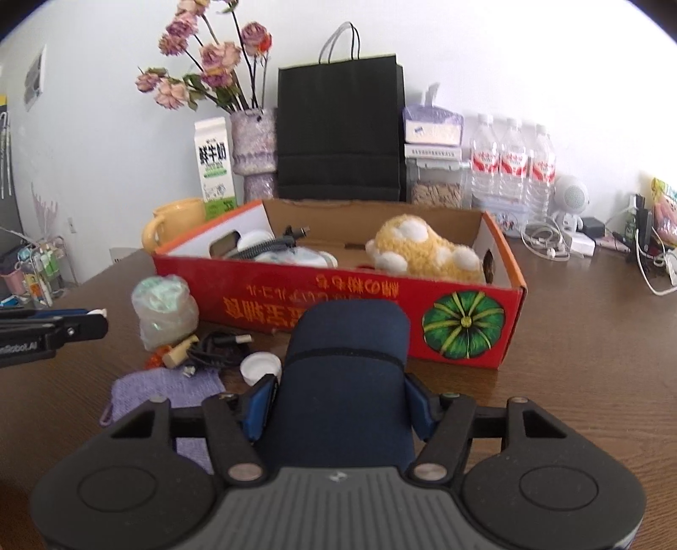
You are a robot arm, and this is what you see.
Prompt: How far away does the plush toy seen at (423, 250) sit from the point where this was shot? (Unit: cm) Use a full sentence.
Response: Measured from the camera, the plush toy seen at (423, 250) is 25.0 cm away.

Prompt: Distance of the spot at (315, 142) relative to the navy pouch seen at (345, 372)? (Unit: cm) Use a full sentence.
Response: The spot at (315, 142) lies at a distance from the navy pouch seen at (345, 372) of about 56.8 cm.

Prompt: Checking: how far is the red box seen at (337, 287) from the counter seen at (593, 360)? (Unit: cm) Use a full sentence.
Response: A straight line from the red box seen at (337, 287) to the counter seen at (593, 360) would be 24.1 cm long.

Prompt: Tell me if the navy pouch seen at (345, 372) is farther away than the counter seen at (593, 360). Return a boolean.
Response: false

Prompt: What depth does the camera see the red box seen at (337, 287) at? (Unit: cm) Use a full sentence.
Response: The distance from the camera to the red box seen at (337, 287) is 22.3 cm.

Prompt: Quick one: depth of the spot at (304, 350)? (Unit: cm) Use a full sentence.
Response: Relative to the camera, the spot at (304, 350) sits at a depth of 12.8 cm.

